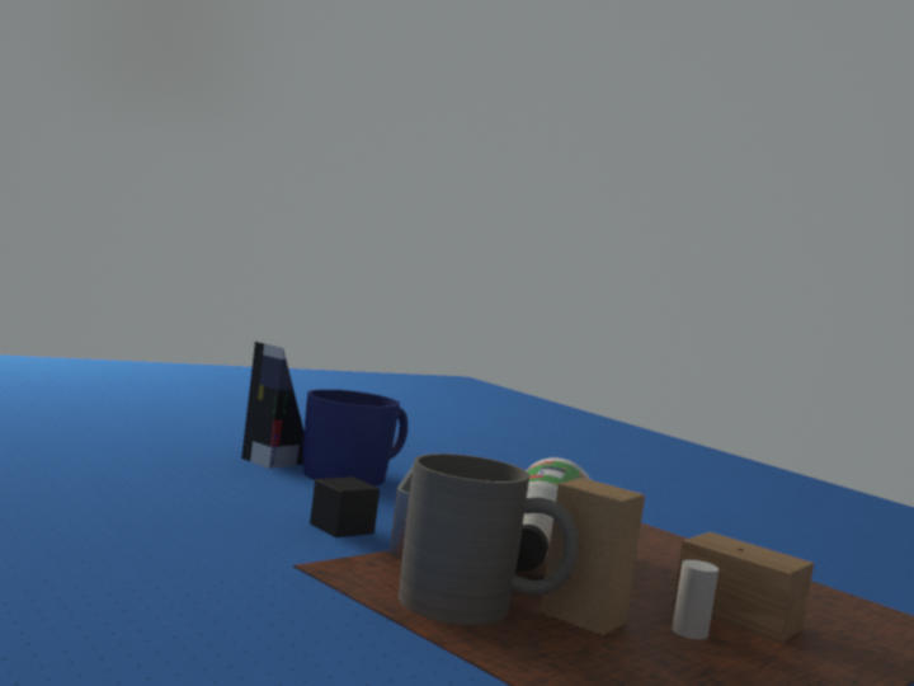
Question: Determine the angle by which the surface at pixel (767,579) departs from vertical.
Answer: 0°

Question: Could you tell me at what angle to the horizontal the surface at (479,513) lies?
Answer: 90°

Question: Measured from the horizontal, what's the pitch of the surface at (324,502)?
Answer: 90°

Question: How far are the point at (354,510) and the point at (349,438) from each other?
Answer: 15.7 cm

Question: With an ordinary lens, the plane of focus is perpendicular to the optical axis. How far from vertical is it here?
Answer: 5°

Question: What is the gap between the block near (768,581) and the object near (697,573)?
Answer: 2.8 cm

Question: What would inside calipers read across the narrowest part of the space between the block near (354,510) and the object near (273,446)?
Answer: 17.4 cm

